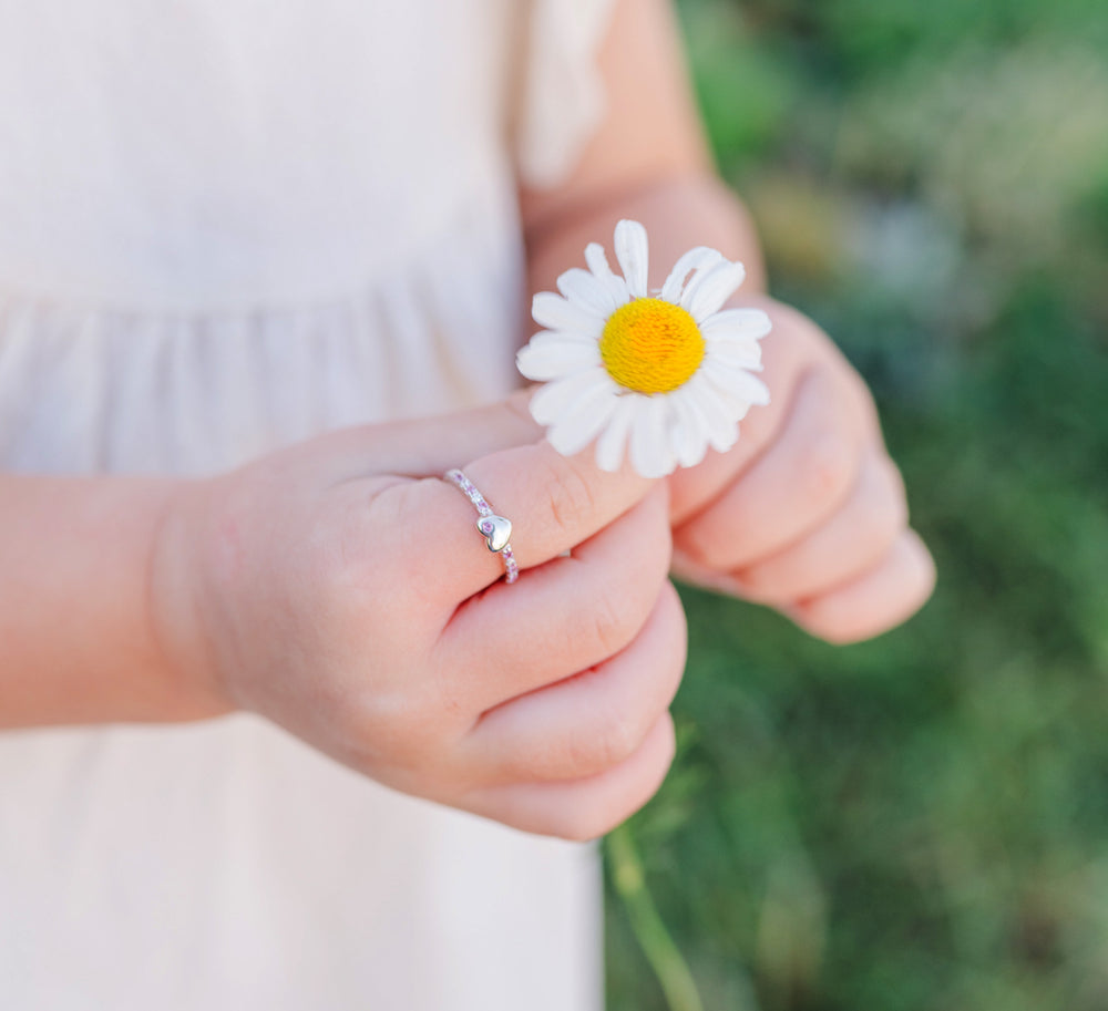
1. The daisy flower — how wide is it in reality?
About 1.3 inches, judging by the image.
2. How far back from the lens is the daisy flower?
It's 8.1 inches away.
